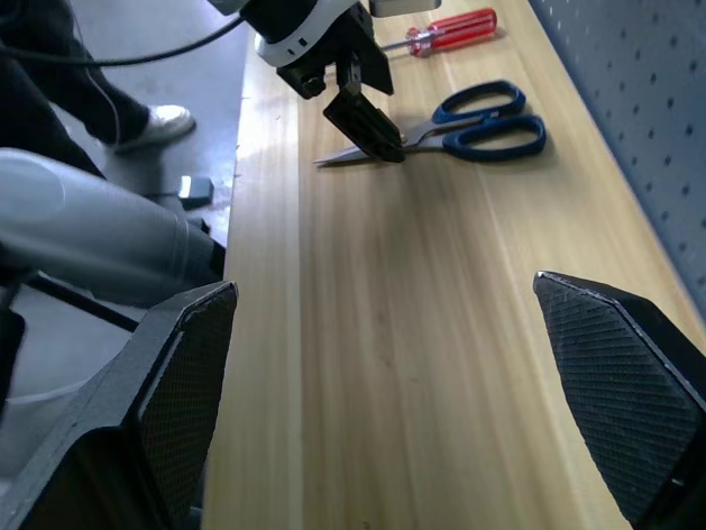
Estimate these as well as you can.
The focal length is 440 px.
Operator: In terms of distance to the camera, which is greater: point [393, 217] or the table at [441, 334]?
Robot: point [393, 217]
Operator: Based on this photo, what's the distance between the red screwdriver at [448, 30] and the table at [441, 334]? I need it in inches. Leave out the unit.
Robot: 11.6
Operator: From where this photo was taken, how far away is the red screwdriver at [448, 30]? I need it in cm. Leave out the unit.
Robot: 40.6
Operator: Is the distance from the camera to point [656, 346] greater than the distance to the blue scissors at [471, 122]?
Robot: nope
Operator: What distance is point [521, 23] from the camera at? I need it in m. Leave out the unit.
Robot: 0.415
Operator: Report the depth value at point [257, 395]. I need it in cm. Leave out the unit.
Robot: 25.8
